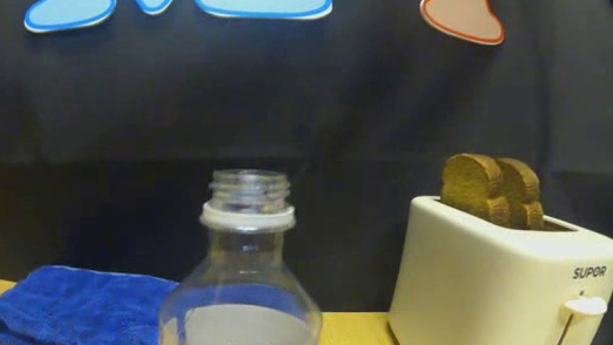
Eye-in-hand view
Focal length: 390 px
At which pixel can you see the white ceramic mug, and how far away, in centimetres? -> I can't find the white ceramic mug in this picture.
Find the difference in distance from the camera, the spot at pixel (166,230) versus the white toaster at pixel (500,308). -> 18.8 cm
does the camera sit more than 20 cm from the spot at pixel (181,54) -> yes
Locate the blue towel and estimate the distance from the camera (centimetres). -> (71,319), 25.8 cm
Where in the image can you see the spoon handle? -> I don't see a spoon handle.
